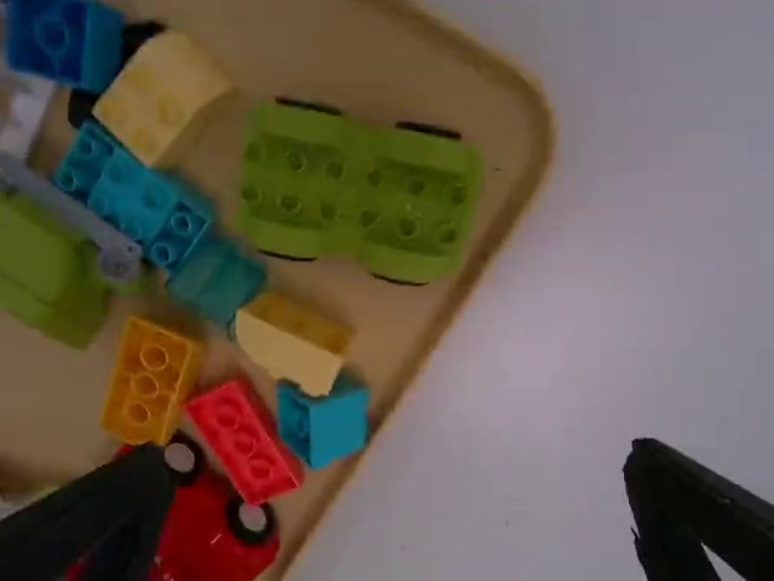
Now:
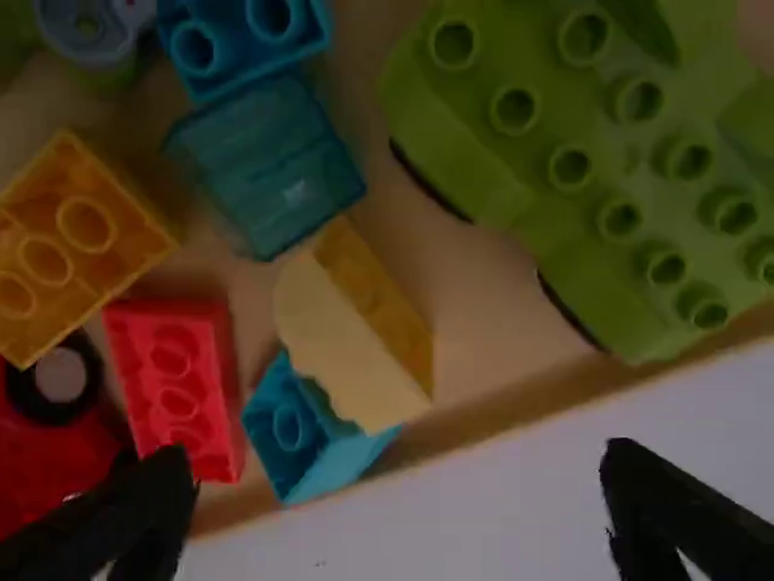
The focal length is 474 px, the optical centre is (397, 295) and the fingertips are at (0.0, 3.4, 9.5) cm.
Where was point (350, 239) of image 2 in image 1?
[276, 302]
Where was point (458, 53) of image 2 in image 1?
[255, 196]
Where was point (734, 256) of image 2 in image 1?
[432, 203]
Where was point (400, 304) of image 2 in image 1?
[321, 322]
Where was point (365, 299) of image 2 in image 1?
[290, 324]
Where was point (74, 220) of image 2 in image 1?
[149, 357]
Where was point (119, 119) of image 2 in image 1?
[150, 302]
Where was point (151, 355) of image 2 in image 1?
[217, 420]
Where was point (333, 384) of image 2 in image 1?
[296, 376]
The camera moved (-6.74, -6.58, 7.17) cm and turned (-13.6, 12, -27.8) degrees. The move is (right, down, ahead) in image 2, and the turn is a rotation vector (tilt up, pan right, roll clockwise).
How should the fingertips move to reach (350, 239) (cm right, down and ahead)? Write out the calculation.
In image 1: (276, 302)
Lens distortion: small
Without the rotation = (276, 302) rotated by (13.6, -12, 27.8) degrees = (200, 97)
Disparity in x = 200 − 350 = -150 px
Pixels from centre = 200 − 397 = -197 px
Depth = (focal length × move right − pixels from centre × move ahead) / disparity = (474 × (-6.74) − (-197) × 7.17) / (-150) = (-3194.76 − (-1412.49)) / (-150) = -1782.27 / (-150) = 11.9 cm
Right of the camera = (x − centre x) × depth / focal length = (350 − 397) × 11.9 / 474 = -1.2 cm
Down from the camera = (y − centre y) × depth / focal length = (239 − 295) × 11.9 / 474 = -1.4 cm
Offset = (right, down, depth) − fingertips = (-1.2, -1.4, 11.9) − (0.0, 3.4, 9.5) = (-1.2, -4.8, 2.4) cm
Between the fingers? no
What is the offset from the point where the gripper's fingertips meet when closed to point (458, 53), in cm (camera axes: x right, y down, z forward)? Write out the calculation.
In image 1: (255, 196)
Lens distortion: small
Without the rotation = (255, 196) rotated by (13.6, -12, 27.8) degrees = (227, -35)
Disparity in x = 227 − 458 = -231 px
Pixels from centre = 227 − 397 = -170 px
Depth = (focal length × move right − pixels from centre × move ahead) / disparity = (474 × (-6.74) − (-170) × 7.17) / (-231) = (-3194.76 − (-1218.9)) / (-231) = -1975.86 / (-231) = 8.6 cm
Right of the camera = (x − centre x) × depth / focal length = (458 − 397) × 8.6 / 474 = 1.1 cm
Down from the camera = (y − centre y) × depth / focal length = (53 − 295) × 8.6 / 474 = -4.4 cm
Offset = (right, down, depth) − fingertips = (1.1, -4.4, 8.6) − (0.0, 3.4, 9.5) = (1.1, -7.8, -0.9) cm
Between the fingers? no
